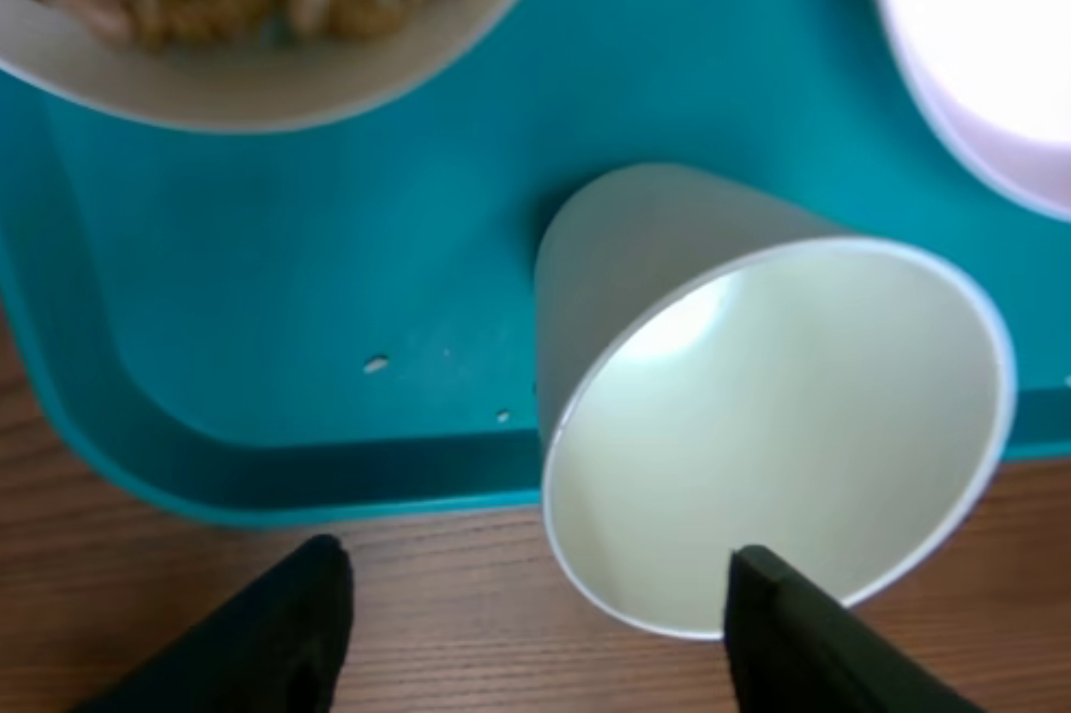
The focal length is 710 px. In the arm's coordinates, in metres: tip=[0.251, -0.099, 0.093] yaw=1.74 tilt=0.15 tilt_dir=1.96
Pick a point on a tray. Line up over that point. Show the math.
Tray: at (221, 264)
Where the gripper would land: (482, 297)
Gap right in the image ≈ -0.063 m
Gap up in the image ≈ 0.012 m
Image right, in the arm's axes = (cos(yaw), sin(yaw)) = (cos(1.74), sin(1.74)) = (-0.168, 0.986)
Image up, in the arm's axes = (-sin(yaw), cos(yaw)) = (-0.986, -0.168)
Move = gap right × image right + gap up × image up = -0.063 × (-0.168, 0.986) + 0.012 × (-0.986, -0.168) = (-0.001, -0.064) m
New position = tip + move = (0.251, -0.099) + (-0.001, -0.064) = (0.250, -0.163) m
Distance to move = √((-0.001)² + (-0.064)²) = 0.064 m
Already lined up (within 0.02 m)? 0.064 ≥ 0.02, so no
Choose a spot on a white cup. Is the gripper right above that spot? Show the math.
White cup: at (779, 354)
Where the gripper would land: (482, 297)
Gap right in the image ≈ 0.067 m
Gap up in the image ≈ -0.004 m
Image right, in the arm's axes = (cos(yaw), sin(yaw)) = (cos(1.74), sin(1.74)) = (-0.168, 0.986)
Image up, in the arm's axes = (-sin(yaw), cos(yaw)) = (-0.986, -0.168)
Move = gap right × image right + gap up × image up = 0.067 × (-0.168, 0.986) + (-0.004) × (-0.986, -0.168) = (-0.007, 0.067) m
New position = tip + move = (0.251, -0.099) + (-0.007, 0.067) = (0.244, -0.032) m
Distance to move = √((-0.007)² + 0.067²) = 0.067 m
Lined up (within 0.02 m)? 0.067 ≥ 0.02, so no
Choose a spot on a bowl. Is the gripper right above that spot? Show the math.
Bowl: at (245, 90)
Where the gripper would land: (482, 297)
Gap right in the image ≈ -0.041 m
Gap up in the image ≈ 0.056 m
Image right, in the arm's axes = (cos(yaw), sin(yaw)) = (cos(1.74), sin(1.74)) = (-0.168, 0.986)
Image up, in the arm's axes = (-sin(yaw), cos(yaw)) = (-0.986, -0.168)
Move = gap right × image right + gap up × image up = -0.041 × (-0.168, 0.986) + 0.056 × (-0.986, -0.168) = (-0.048, -0.050) m
New position = tip + move = (0.251, -0.099) + (-0.048, -0.050) = (0.203, -0.149) m
Distance to move = √((-0.048)² + (-0.050)²) = 0.069 m
Lined up (within 0.02 m)? 0.069 ≥ 0.02, so no
